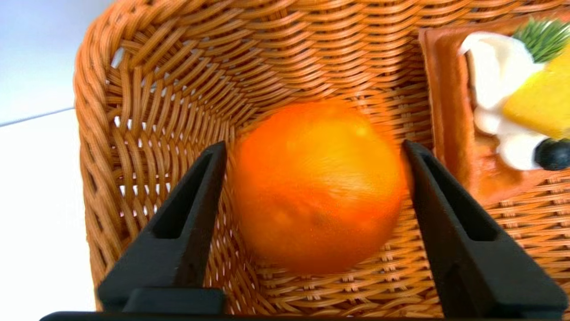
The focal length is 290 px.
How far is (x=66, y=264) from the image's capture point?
0.21m

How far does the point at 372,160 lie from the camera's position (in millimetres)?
106

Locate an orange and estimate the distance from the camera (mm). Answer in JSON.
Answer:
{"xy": [314, 187], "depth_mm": 102}

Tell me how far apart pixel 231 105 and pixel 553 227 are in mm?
190

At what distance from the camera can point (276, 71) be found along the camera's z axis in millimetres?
154

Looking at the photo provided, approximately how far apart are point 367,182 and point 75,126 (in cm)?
22.5

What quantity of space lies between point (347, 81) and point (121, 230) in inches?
5.27

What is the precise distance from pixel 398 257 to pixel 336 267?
0.218ft

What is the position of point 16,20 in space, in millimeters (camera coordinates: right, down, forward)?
(-199, -105, 212)

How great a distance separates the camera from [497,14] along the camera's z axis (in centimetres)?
13.8

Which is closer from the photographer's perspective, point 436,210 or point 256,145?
point 436,210

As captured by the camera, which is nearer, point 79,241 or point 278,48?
point 278,48

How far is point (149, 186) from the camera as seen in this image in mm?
123

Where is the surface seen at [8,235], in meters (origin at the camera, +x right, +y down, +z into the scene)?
(-0.211, 0.055, 0.216)

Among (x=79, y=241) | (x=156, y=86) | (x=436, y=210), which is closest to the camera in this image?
(x=436, y=210)

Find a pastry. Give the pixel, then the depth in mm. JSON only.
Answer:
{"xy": [490, 112], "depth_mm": 104}

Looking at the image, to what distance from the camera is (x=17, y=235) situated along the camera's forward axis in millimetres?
215

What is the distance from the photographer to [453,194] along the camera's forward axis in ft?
0.30

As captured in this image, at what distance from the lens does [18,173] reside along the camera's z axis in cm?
22.1
